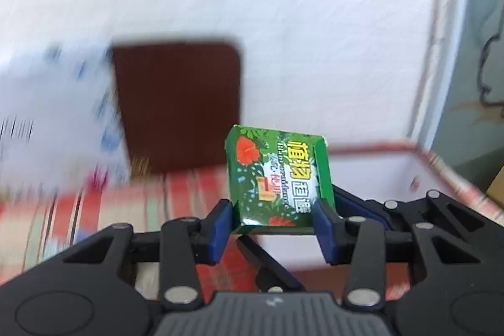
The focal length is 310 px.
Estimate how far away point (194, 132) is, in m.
0.536
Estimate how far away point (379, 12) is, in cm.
61.1
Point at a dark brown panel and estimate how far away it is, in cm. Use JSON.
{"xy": [176, 105], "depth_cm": 50.3}
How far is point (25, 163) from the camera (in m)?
0.420
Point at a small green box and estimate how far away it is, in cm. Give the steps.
Position in the image: (280, 181)
Endpoints: (275, 130), (285, 232)
Span in pixels = sqrt((285 - 275)^2 + (232 - 130)^2) = 102 px
Physical span ≈ 5.3 cm
Distance from the camera = focal length * physical span / span in pixels = 310 * 5.3 / 102 = 16.1 cm
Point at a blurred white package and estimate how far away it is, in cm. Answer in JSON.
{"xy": [30, 122], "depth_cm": 40.0}
